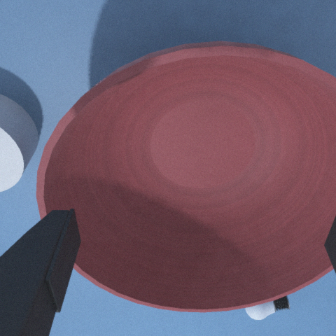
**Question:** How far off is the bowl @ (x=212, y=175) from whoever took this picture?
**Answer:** It's about 212 millimetres away.

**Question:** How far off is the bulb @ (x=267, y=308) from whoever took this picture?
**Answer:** It's about 274 millimetres away.

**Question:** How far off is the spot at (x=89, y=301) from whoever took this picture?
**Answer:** It's about 295 millimetres away.

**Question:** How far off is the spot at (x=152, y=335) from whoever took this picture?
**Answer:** It's about 327 millimetres away.

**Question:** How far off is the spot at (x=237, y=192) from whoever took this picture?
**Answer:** It's about 217 millimetres away.

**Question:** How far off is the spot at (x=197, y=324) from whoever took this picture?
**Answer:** It's about 316 millimetres away.

